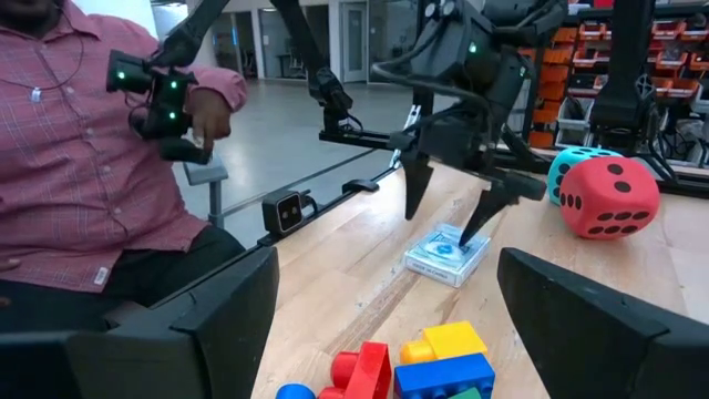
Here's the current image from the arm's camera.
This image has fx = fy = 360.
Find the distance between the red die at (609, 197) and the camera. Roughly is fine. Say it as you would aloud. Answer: Three hundred ninety-seven millimetres
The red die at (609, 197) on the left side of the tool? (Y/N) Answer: N
